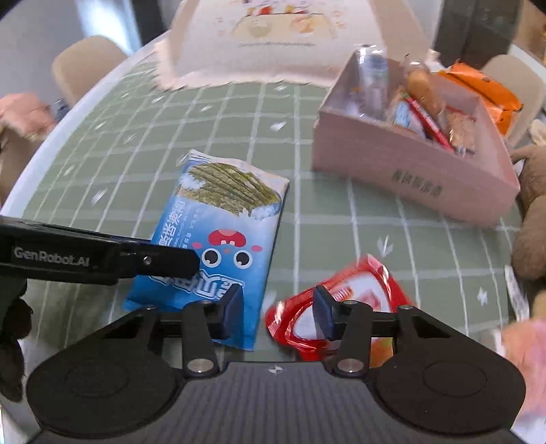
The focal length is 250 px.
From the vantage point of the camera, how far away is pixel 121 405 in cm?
3.7

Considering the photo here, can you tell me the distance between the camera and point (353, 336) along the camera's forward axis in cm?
7.0

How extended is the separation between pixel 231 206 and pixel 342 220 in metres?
0.092

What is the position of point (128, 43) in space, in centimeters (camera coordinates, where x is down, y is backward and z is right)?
(-223.9, -201.9, -175.4)

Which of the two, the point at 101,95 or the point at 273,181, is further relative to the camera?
the point at 101,95

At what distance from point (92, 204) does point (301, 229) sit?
22.5 cm

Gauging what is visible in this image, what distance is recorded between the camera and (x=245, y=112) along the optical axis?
0.961 feet

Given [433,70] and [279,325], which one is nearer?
[279,325]

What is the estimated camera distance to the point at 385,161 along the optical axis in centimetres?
19.7

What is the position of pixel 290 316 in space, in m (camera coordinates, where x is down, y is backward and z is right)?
(0.057, -0.163, 0.010)

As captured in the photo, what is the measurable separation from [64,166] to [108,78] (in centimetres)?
36.0

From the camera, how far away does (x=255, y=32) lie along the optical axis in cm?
31.6

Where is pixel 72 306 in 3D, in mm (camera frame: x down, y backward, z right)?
(67, -166, -181)

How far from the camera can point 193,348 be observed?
0.063 metres

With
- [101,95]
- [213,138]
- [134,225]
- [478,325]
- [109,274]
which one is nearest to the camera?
[109,274]

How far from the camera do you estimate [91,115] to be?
1.127ft

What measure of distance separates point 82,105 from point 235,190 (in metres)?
0.496

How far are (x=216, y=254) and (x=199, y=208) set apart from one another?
0.116ft

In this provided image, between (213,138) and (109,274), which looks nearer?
(109,274)

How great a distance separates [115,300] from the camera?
0.172 meters

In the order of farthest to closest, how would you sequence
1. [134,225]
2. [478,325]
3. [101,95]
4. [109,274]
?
[101,95] > [134,225] > [478,325] > [109,274]

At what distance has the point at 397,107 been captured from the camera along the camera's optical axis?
0.695ft

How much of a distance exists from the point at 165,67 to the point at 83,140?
0.231m
